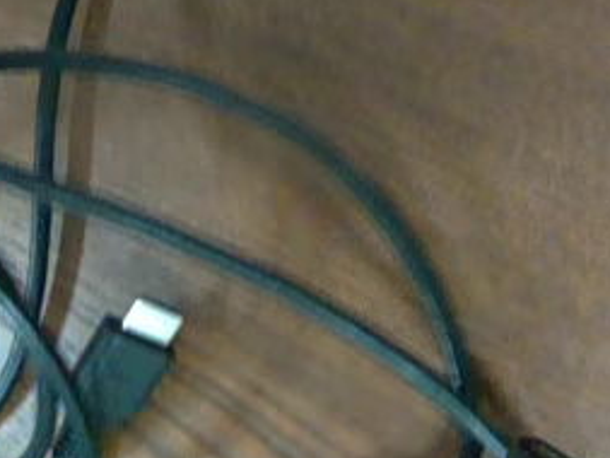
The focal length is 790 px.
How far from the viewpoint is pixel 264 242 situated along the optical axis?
0.21 metres

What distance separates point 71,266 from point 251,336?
0.193 feet

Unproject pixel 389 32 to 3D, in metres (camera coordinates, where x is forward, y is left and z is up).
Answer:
(0.202, -0.020, 0.049)

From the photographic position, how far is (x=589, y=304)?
7.35 inches

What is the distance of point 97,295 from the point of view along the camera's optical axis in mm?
220

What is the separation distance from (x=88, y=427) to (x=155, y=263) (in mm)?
49

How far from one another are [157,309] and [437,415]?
78mm

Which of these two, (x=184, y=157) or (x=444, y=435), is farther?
(x=184, y=157)

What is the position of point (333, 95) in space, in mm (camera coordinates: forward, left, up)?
(204, -7, 34)

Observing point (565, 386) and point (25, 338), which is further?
point (25, 338)

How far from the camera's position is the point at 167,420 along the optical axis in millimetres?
212

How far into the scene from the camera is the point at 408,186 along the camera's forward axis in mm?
199

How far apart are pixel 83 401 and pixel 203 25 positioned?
0.361 feet

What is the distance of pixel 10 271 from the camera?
0.23 meters

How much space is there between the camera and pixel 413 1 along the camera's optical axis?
0.20m

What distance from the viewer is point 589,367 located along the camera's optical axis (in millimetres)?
186

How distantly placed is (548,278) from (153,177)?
0.10 m

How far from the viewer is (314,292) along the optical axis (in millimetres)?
203

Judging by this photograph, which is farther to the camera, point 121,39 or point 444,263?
point 121,39

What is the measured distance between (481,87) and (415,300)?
5.3cm

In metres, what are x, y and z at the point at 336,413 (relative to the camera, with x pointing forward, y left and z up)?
(0.200, -0.007, -0.046)
